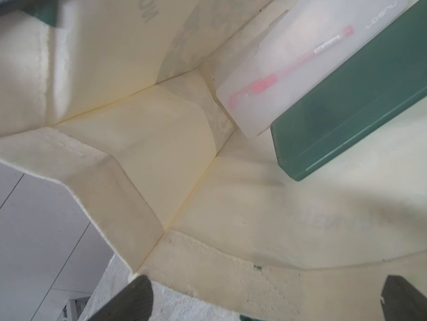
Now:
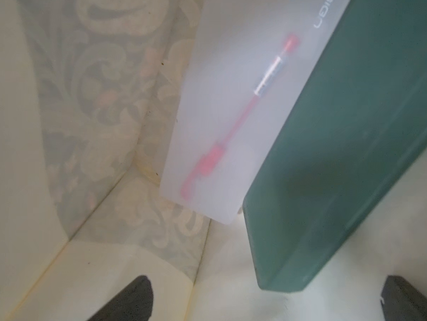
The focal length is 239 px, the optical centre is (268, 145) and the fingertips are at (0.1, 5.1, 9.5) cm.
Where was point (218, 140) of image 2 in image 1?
[275, 73]
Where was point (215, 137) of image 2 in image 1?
[275, 70]
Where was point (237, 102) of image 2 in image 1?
[301, 52]
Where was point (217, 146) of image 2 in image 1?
[272, 77]
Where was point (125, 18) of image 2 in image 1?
out of view
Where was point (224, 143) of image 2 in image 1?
[277, 77]
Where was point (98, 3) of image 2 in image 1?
out of view
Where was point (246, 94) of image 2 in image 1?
[308, 49]
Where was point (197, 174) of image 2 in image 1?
[248, 90]
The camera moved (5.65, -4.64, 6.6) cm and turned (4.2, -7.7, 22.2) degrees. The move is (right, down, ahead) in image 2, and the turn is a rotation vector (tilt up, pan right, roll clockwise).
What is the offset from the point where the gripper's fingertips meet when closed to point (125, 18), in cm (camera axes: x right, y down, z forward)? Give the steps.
Same point in image 1: out of view, so can't triangulate
Estimated depth ≈ 13.7 cm
Right of the camera ≈ -8.2 cm
Down from the camera ≈ -6.8 cm
From the fingertips = (right, down, depth) - fingertips = (-8.2, -6.8, 13.7) - (0.1, 5.1, 9.5) = (-8.3, -11.9, 4.2) cm
Between the fingers? no
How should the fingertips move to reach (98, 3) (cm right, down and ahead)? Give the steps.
Same point in image 1: out of view, so can't triangulate
Estimated depth ≈ 12.4 cm
Right of the camera ≈ -8.9 cm
Down from the camera ≈ -6.9 cm
From the fingertips = (right, down, depth) - fingertips = (-8.9, -6.9, 12.4) - (0.1, 5.1, 9.5) = (-9.0, -12.0, 2.9) cm
Between the fingers? no
